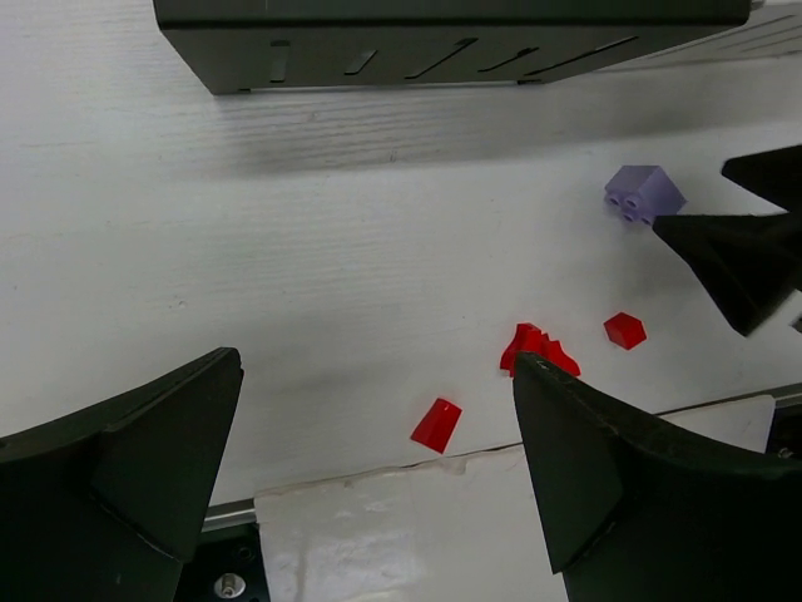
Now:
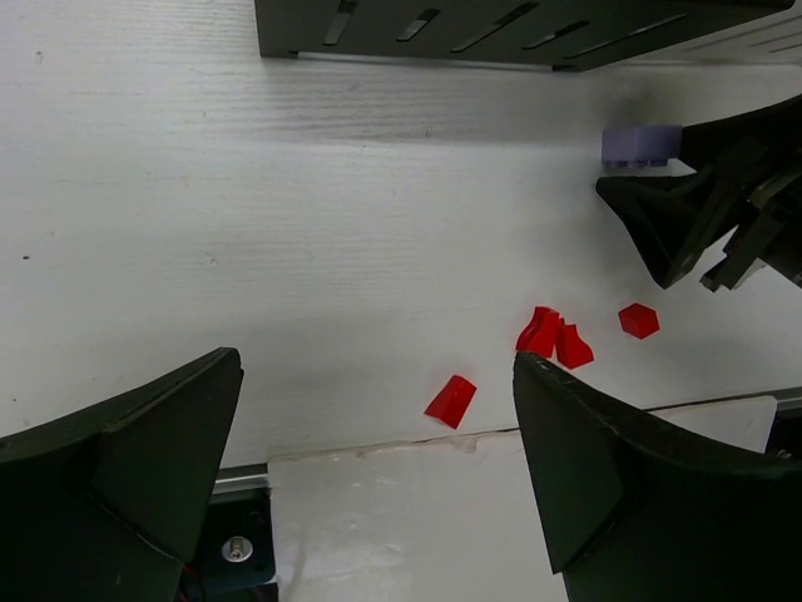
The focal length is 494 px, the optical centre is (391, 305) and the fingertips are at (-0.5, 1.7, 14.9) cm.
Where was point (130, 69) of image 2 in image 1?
[81, 118]
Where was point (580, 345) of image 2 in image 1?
[566, 360]
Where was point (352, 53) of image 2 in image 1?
[306, 85]
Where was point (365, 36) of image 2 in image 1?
[310, 72]
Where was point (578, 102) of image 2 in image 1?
[548, 112]
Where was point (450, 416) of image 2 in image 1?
[436, 440]
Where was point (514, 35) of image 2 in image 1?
[465, 62]
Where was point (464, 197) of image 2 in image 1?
[436, 220]
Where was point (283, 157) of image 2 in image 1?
[245, 194]
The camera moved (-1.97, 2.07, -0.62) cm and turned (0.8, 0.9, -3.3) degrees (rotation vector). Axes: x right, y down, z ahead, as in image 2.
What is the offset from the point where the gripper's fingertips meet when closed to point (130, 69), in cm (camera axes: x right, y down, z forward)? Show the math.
Same point in image 1: (81, 118)
Lens distortion: small
Corrected for the turn = (81, 118) rotated by (-0.8, -0.9, 3.3) degrees = (83, 106)
Shift in x = 83 - 130 = -47 px
Pixels from centre = 83 - 391 = -308 px
Depth = (focal length * move right - pixels from centre * move ahead) / shift = (494 * (-1.97) - (-308) * (-0.62)) / (-47) = (-973.18 - 190.96) / (-47) = -1164.14 / (-47) = 24.8 cm
Right of the camera ~ -13.3 cm
Down from the camera ~ -12.0 cm
From the fingertips = (right, down, depth) - fingertips = (-13.3, -12.0, 24.8) - (-0.5, 1.7, 14.9) = (-12.8, -13.7, 9.9) cm
If I closed now, would that point be between the fingertips? no
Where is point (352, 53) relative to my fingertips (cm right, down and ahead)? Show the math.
Same point in image 1: (306, 85)
Lens distortion: small
Corrected for the turn = (306, 85) rotated by (-0.8, -0.9, 3.3) degrees = (311, 88)
Shift in x = 311 - 352 = -41 px
Pixels from centre = 311 - 391 = -80 px
Depth = (focal length * move right - pixels from centre * move ahead) / shift = (494 * (-1.97) - (-80) * (-0.62)) / (-41) = (-973.18 - 49.6) / (-41) = -1022.78 / (-41) = 24.9 cm
Right of the camera = (x - centre x) * depth / focal length = (352 - 391) * 24.9 / 494 = -2.0 cm
Down from the camera = (y - centre y) * depth / focal length = (53 - 305) * 24.9 / 494 = -12.7 cm
From the fingertips = (right, down, depth) - fingertips = (-2.0, -12.7, 24.9) - (-0.5, 1.7, 14.9) = (-1.5, -14.4, 10.0) cm
If I closed now, would that point be between the fingertips? no
